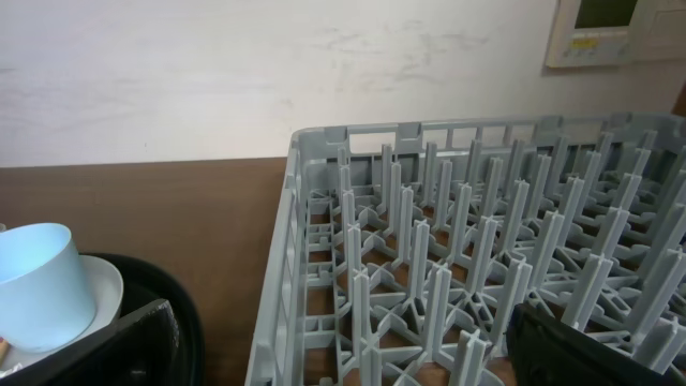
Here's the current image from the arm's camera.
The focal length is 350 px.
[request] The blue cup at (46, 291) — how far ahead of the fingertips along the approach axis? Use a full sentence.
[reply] Looking down the gripper's axis, the fingertips are behind the blue cup at (46, 291) by 126 millimetres.
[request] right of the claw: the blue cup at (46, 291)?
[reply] No.
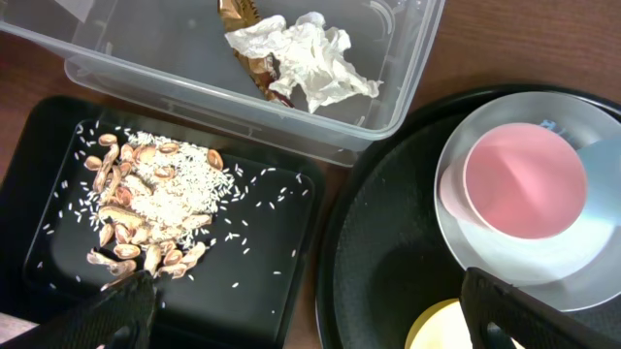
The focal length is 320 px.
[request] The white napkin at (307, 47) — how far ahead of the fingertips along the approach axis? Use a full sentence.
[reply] Looking down the gripper's axis, the fingertips are behind the white napkin at (307, 47) by 219 millimetres.
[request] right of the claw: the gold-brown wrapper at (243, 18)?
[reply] No.
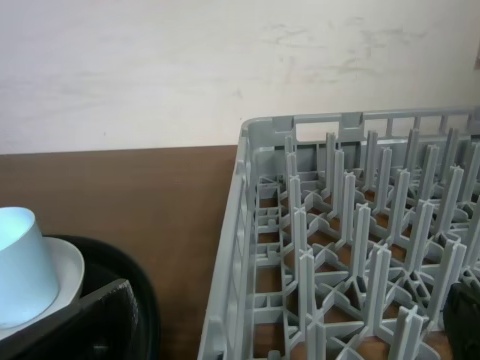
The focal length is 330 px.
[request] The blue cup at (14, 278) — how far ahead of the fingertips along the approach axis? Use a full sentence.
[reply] Looking down the gripper's axis, the fingertips are behind the blue cup at (14, 278) by 125 millimetres.
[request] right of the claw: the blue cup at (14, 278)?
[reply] No.
